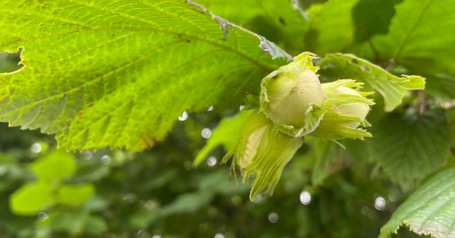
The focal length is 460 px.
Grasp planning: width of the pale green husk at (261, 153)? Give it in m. Approx. 0.019 meters.
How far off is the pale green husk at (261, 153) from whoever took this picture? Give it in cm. Approx. 14.1 centimeters.
